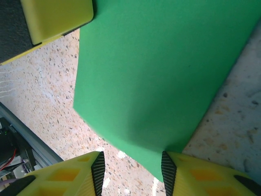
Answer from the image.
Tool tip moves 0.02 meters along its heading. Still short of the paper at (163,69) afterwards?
Nope.

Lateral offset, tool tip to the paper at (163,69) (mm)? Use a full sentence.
The TCP must translate sideways to align with the paper at (163,69), by 14 millimeters to the right.

